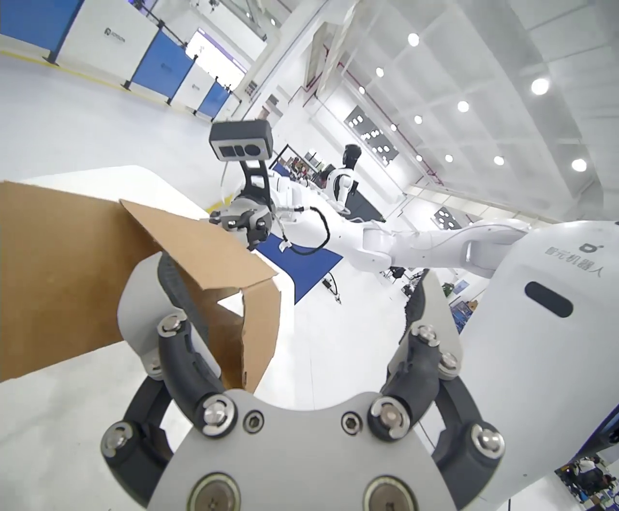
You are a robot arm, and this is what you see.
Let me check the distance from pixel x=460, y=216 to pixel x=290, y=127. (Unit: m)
Estimated: 6.96 metres.

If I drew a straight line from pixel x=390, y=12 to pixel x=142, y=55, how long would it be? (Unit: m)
Roughly 8.03 metres.

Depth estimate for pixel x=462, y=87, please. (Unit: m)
Around 7.19 metres.

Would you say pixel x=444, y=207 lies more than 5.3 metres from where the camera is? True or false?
true

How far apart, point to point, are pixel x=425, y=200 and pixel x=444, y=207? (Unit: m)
About 0.75 metres.

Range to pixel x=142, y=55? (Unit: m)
3.18 metres or so.

